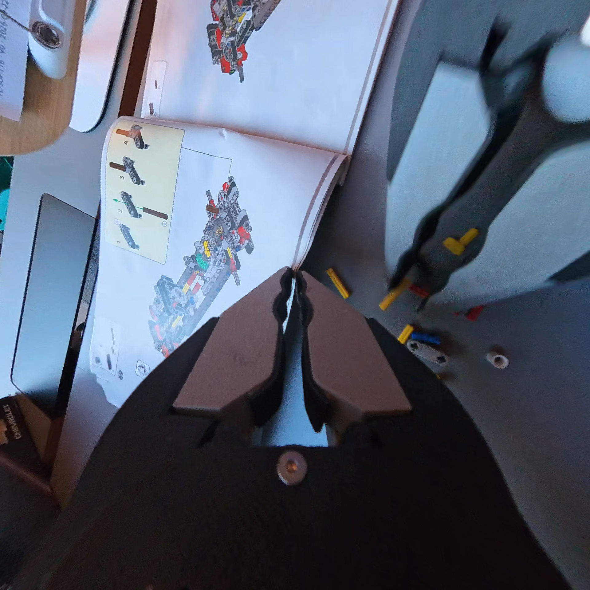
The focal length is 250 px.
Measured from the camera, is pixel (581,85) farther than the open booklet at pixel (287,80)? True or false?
False
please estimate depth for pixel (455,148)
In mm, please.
It's roughly 83 millimetres from the lens.
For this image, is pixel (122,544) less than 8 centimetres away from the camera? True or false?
True
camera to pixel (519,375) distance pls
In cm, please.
Approximately 14.1 centimetres.
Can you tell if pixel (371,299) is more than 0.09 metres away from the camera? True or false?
True
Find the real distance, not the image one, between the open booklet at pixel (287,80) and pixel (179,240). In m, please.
Just about 0.138 metres.
